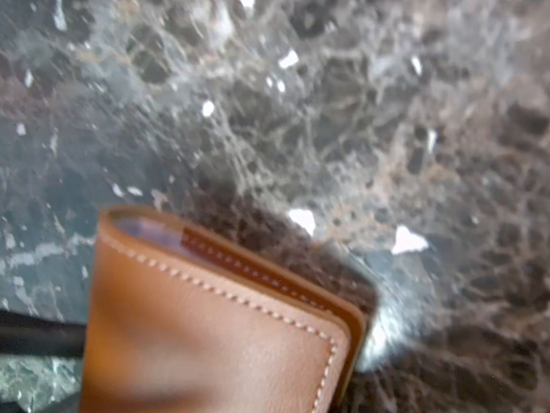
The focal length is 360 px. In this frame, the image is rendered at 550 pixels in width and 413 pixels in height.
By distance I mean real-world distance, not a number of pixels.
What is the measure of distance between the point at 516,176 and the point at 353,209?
0.04 metres

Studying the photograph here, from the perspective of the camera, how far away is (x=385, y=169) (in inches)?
3.14

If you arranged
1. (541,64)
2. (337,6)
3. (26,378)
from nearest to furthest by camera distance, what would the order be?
(541,64), (337,6), (26,378)

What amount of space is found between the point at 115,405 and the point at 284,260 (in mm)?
61

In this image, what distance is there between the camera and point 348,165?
0.09m

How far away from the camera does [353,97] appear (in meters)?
0.08

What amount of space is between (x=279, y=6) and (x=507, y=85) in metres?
0.06

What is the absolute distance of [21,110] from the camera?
0.544 ft

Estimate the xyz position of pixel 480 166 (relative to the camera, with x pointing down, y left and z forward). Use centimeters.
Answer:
(-0.8, -4.2, 6.7)

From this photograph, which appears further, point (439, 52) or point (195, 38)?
point (195, 38)

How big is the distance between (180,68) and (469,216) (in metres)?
0.09

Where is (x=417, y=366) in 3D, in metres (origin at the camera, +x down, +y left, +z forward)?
(0.036, -0.034, 0.081)

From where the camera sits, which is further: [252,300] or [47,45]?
[47,45]

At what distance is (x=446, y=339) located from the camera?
7.6cm

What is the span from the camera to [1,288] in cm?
20.2

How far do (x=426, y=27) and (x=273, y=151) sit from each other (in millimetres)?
46

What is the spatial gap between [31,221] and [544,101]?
19.2cm

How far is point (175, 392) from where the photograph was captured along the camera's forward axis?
3.92 inches

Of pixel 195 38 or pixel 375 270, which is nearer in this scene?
pixel 375 270

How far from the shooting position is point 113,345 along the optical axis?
108mm

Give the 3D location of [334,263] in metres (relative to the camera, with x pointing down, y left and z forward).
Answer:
(0.014, -0.016, 0.091)

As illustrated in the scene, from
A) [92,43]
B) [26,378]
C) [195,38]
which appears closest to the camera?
[195,38]

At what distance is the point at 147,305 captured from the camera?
0.325ft
